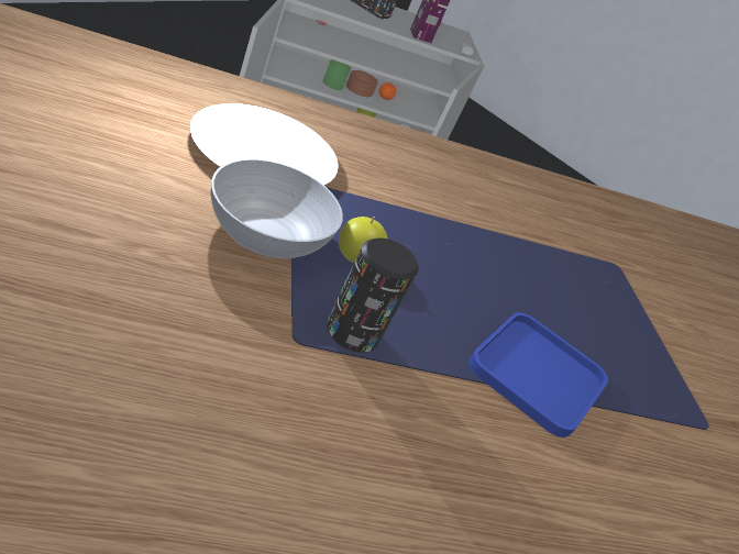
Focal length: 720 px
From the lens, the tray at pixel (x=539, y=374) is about 91.3 centimetres away.
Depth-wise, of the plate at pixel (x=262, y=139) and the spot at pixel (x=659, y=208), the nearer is the plate at pixel (x=262, y=139).
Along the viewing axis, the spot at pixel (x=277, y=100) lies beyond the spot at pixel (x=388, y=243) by 44.7 centimetres.
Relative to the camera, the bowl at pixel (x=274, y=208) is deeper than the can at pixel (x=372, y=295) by 19.4 centimetres.
